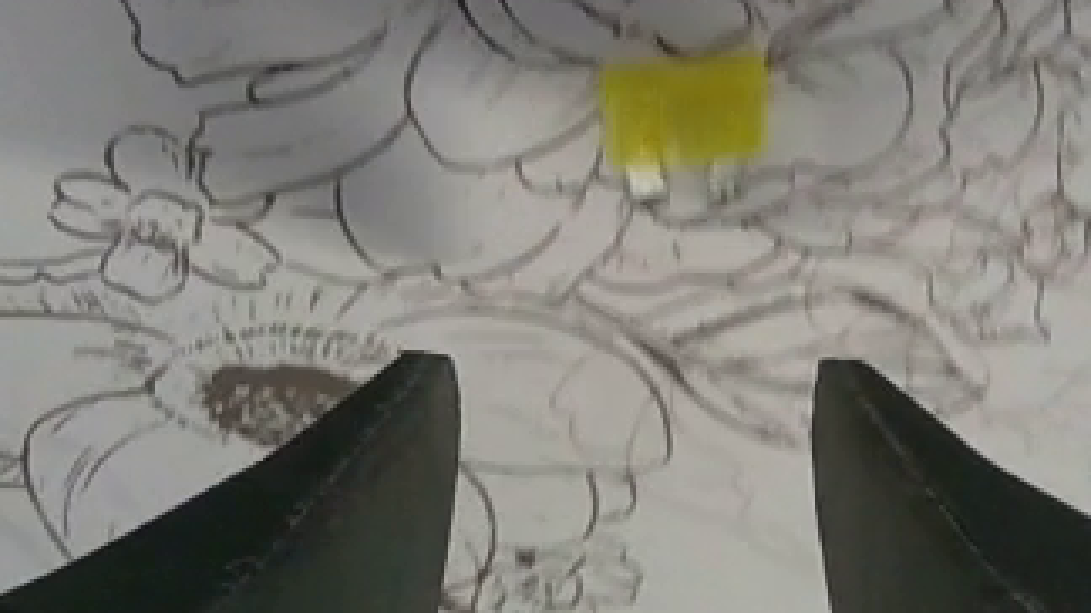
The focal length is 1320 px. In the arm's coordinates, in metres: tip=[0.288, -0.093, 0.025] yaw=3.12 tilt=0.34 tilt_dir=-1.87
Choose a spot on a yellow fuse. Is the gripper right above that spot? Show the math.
Yellow fuse: pixel (675, 109)
Going straight down, the gripper lands at: (576, 281)
Error right in the image ≈ 0.012 m
Error up in the image ≈ 0.024 m
Image right, in the arm's axes = (cos(yaw), sin(yaw)) = (cos(3.12), sin(3.12)) = (-1.000, 0.022)
Image up, in the arm's axes = (-sin(yaw), cos(yaw)) = (-0.022, -1.000)
Move = error right × image right + error up × image up = 0.012 × (-1.000, 0.022) + 0.024 × (-0.022, -1.000) = (-0.013, -0.024) m
New position = tip + move = (0.288, -0.093) + (-0.013, -0.024) = (0.275, -0.117) m
Length of the move = √((-0.013)² + (-0.024)²) = 0.027 m
Lined up (within 0.02 m)? 0.027 ≥ 0.02, so no
